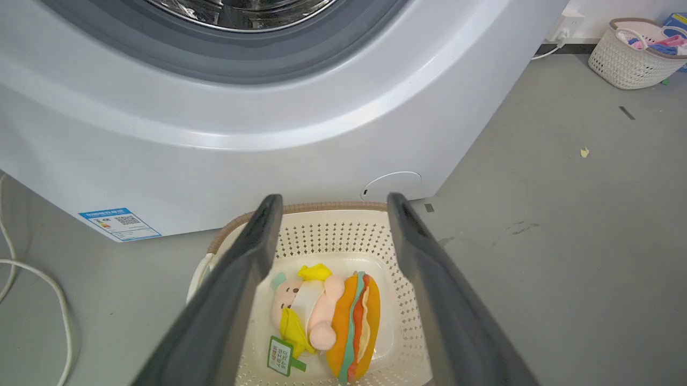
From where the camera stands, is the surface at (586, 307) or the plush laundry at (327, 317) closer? the plush laundry at (327, 317)
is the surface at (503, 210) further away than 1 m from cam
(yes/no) no
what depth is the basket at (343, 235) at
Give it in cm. 44.8 cm or so.
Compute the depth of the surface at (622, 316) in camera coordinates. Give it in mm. The depth is 464 mm.
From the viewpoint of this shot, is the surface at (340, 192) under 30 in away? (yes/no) yes
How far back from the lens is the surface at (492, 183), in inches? Somewhere near 24.5 in.
